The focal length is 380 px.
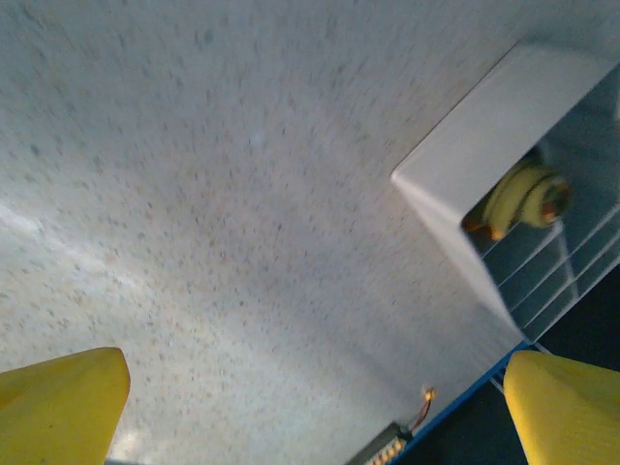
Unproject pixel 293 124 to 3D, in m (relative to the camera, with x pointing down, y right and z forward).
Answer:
(-0.070, -0.011, 0.247)

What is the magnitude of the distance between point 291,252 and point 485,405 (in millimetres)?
627

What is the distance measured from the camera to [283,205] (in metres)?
0.278

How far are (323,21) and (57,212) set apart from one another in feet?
0.615

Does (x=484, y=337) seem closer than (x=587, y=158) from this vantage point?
No

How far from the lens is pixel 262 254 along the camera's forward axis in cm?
29.3

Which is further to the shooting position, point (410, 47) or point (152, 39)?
point (410, 47)

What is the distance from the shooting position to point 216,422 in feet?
1.248

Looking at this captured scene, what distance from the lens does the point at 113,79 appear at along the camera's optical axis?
0.188 m

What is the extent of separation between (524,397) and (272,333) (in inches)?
11.07

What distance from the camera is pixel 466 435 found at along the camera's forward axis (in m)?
0.704

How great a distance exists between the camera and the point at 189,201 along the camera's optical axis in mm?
242

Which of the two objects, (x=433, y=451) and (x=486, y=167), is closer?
(x=486, y=167)

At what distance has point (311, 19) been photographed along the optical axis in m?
0.218

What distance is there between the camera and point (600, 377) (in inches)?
2.91

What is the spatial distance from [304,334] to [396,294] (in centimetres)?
11.1

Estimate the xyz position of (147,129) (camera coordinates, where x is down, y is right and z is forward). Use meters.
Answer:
(-0.057, -0.090, 0.208)

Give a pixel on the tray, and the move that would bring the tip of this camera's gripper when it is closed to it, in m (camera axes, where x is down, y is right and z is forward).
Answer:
(465,164), offset (-0.082, 0.109, 0.174)
